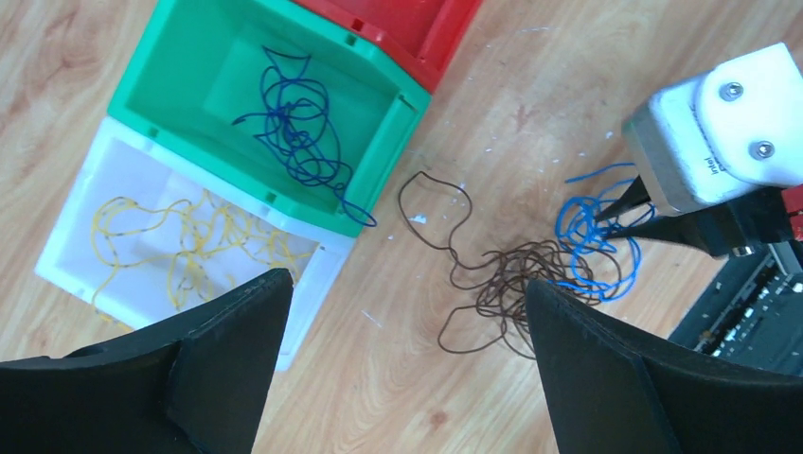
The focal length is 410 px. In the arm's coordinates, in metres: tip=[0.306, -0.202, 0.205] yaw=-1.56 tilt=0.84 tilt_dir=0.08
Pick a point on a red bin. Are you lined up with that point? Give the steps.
Red bin: pixel (414, 27)
Where the gripper would land, going straight down: (426, 246)
Error right in the image ≈ -0.012 m
Error up in the image ≈ 0.175 m
Image right, in the arm's axes = (cos(yaw), sin(yaw)) = (cos(-1.56), sin(-1.56)) = (0.011, -1.000)
Image up, in the arm's axes = (-sin(yaw), cos(yaw)) = (1.000, 0.011)
Move = error right * image right + error up * image up = -0.012 * (0.011, -1.000) + 0.175 * (1.000, 0.011) = (0.175, 0.014) m
Target = tip + move = (0.306, -0.202) + (0.175, 0.014) = (0.481, -0.188) m
Length of the move = sqrt(0.175^2 + 0.014^2) = 0.176 m
Lined up (within 0.02 m)? 0.176 >= 0.02, so no
